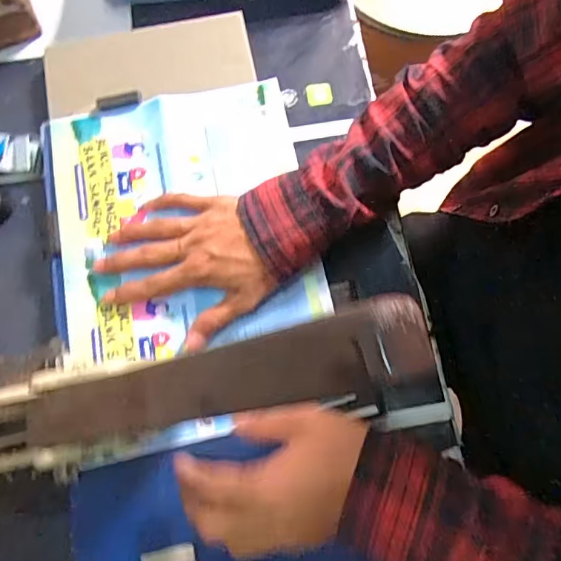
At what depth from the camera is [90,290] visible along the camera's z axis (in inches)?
16.31

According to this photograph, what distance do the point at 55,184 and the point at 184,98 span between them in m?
0.141

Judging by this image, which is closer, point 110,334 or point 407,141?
point 407,141

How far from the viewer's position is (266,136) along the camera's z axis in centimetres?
45.1

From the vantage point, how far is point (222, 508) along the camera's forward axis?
0.309 metres

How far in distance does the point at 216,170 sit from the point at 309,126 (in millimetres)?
108

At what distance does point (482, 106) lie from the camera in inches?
13.12

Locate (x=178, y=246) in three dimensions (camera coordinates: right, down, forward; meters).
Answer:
(-0.085, -0.031, 0.396)

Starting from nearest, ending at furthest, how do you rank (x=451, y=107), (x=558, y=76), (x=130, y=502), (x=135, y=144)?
1. (x=558, y=76)
2. (x=451, y=107)
3. (x=130, y=502)
4. (x=135, y=144)

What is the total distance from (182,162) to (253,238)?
0.377 ft

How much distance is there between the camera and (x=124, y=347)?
0.405m

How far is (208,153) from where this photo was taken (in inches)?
17.09

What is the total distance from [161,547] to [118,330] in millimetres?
165

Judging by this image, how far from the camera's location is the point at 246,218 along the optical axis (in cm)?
38.1

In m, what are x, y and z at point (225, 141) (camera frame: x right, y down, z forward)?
(-0.052, -0.133, 0.437)

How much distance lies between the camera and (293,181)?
1.219 ft

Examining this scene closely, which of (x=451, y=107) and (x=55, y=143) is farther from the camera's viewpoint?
(x=55, y=143)

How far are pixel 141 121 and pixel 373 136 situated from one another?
223 millimetres

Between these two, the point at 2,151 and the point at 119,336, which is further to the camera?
the point at 2,151

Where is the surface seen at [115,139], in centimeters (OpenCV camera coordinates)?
(-15.6, -13.5, 43.9)

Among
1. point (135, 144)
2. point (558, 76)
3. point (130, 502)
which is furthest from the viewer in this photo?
point (135, 144)

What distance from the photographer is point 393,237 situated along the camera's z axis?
44.1 cm

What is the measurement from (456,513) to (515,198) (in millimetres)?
250
